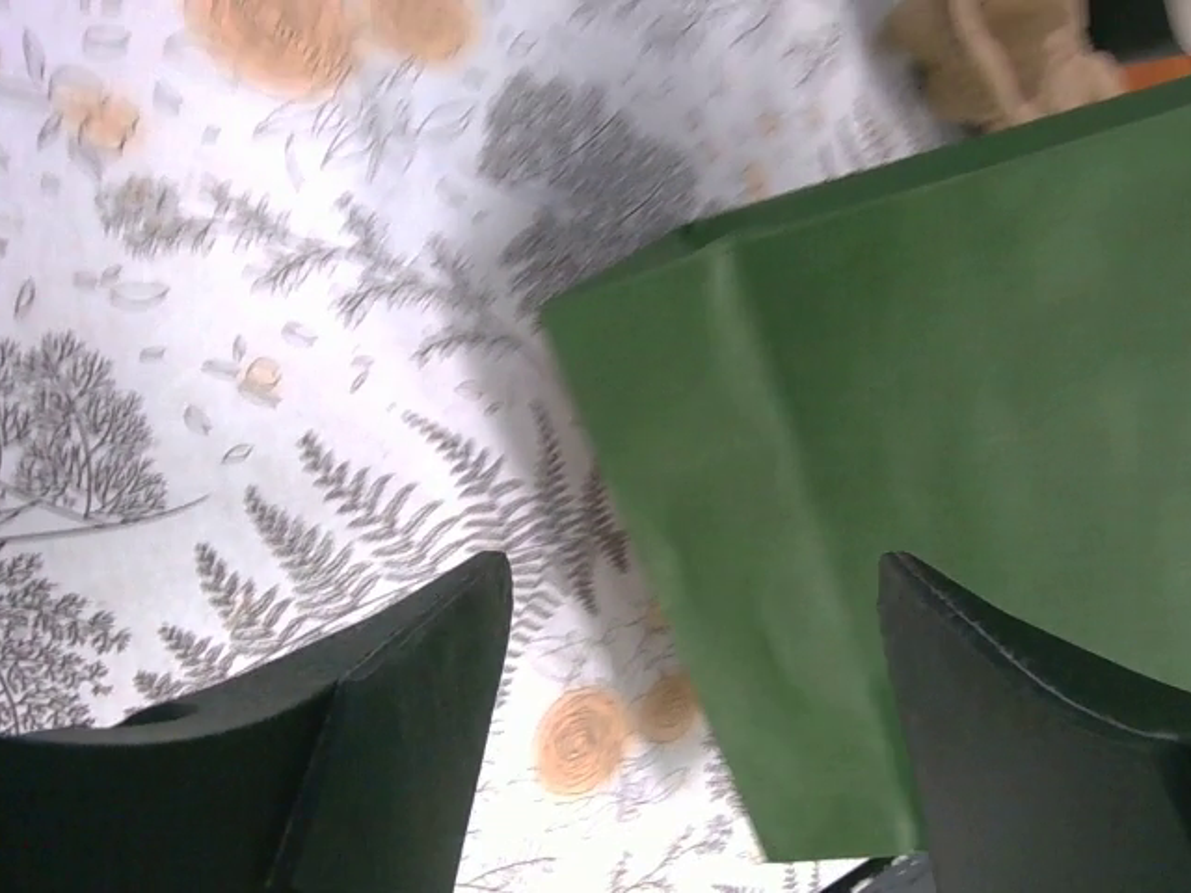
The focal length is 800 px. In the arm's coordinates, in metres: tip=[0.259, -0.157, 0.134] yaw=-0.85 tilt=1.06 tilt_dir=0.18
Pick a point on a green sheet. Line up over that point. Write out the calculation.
Green sheet: pixel (1080, 358)
Going straight down, the gripper lands at: (422, 508)
Error right in the image ≈ 0.089 m
Error up in the image ≈ 0.040 m
Image right, in the arm's axes = (cos(yaw), sin(yaw)) = (cos(-0.85), sin(-0.85)) = (0.660, -0.751)
Image up, in the arm's axes = (-sin(yaw), cos(yaw)) = (0.751, 0.660)
Move = error right · image right + error up · image up = 0.089 · (0.660, -0.751) + 0.040 · (0.751, 0.660) = (0.089, -0.040) m
Target = tip + move = (0.259, -0.157) + (0.089, -0.040) = (0.348, -0.197) m
Distance to move = √(0.089² + (-0.040)²) = 0.098 m
Lined up already (within 0.02 m)? 0.098 ≥ 0.02, so no
